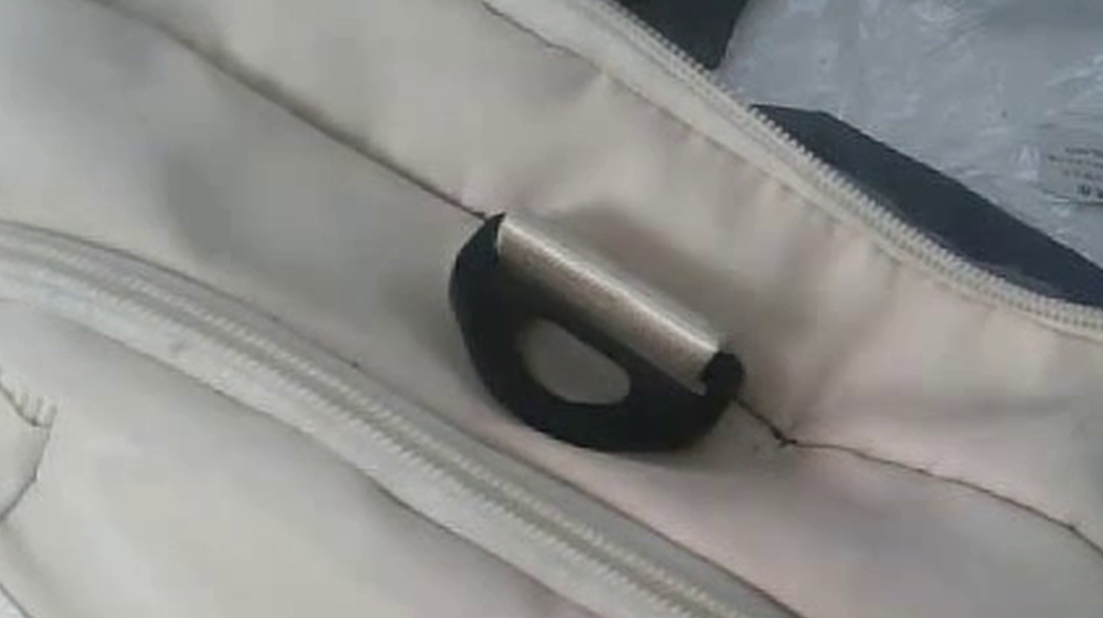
the black strap clip located at <585, 333> actual length:
5cm
estimated width of the black strap clip located at <585, 333>:
3cm
the black strap clip located at <585, 333> camera depth:
20cm
